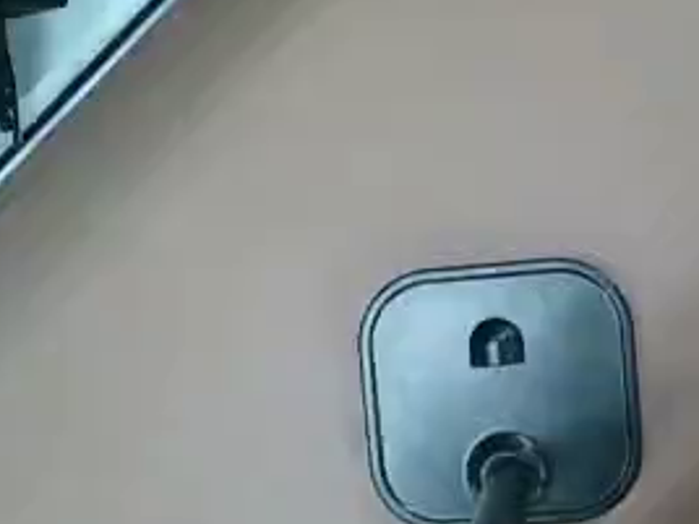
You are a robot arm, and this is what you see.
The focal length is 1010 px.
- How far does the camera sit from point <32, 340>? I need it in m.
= 0.513
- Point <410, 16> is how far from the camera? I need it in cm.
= 49.5
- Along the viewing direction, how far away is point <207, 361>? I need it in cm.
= 49.6
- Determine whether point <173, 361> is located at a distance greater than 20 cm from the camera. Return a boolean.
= True
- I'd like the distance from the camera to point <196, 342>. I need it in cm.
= 49.8
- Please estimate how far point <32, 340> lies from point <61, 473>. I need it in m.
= 0.065
